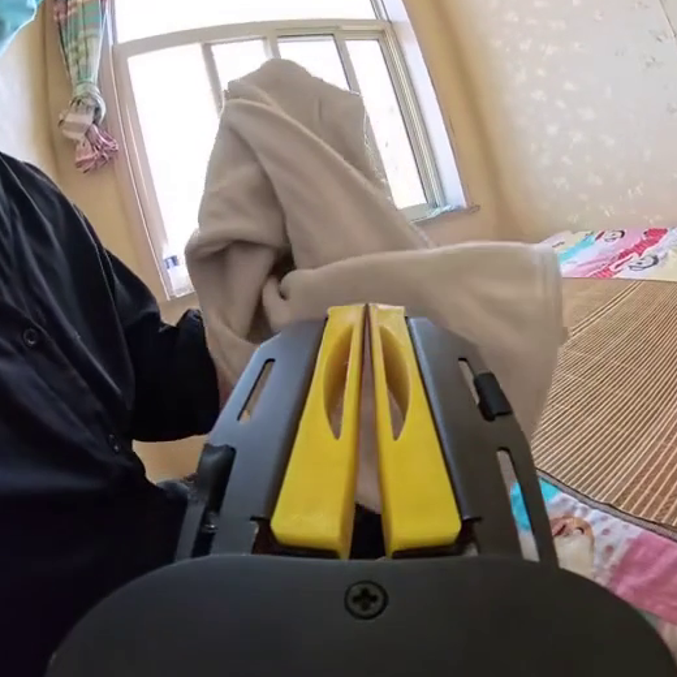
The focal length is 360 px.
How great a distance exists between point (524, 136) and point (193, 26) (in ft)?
8.43

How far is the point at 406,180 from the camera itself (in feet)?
9.02

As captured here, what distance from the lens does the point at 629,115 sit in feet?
4.93

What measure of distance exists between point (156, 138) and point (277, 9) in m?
1.40

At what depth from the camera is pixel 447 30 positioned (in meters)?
2.35

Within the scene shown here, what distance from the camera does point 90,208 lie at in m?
1.75

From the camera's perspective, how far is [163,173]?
2059 mm

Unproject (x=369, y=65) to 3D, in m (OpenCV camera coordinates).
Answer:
(0.218, -2.247, 2.497)

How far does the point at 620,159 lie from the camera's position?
169.2 centimetres

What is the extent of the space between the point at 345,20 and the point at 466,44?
1023 mm

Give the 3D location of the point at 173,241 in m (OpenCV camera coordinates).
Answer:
(-1.057, -0.603, 2.149)

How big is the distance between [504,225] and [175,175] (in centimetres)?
255.1

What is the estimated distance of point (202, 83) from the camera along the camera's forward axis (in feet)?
6.69

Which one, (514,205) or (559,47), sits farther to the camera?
(514,205)

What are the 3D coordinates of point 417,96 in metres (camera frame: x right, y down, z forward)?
(0.631, -2.009, 2.585)

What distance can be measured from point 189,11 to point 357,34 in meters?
1.36

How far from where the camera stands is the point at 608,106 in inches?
62.72

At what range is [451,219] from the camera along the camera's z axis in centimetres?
258.9

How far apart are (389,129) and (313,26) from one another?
1055mm
